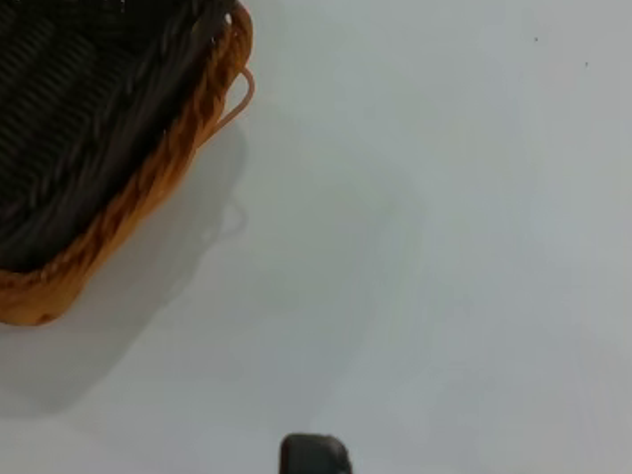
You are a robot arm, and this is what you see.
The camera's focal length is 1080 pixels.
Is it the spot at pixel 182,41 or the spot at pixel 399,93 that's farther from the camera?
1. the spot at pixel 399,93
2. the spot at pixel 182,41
1. the spot at pixel 399,93

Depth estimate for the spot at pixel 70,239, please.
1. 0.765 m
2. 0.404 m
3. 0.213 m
2. 0.404 m

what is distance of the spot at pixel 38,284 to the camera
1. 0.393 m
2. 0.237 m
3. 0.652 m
1. 0.393 m

